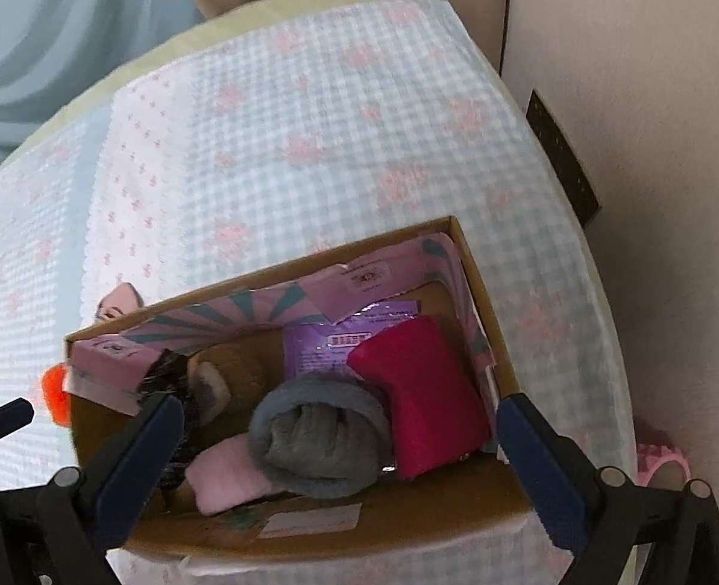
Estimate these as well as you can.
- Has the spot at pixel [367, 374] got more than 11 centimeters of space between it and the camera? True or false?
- true
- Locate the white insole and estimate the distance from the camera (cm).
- can't see any white insole
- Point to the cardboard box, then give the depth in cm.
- [325, 533], 17.7 centimeters
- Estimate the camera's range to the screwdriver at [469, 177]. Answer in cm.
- not in view
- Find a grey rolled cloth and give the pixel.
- [318, 436]
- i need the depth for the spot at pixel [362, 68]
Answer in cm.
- 35.6 centimeters
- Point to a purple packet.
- [329, 341]
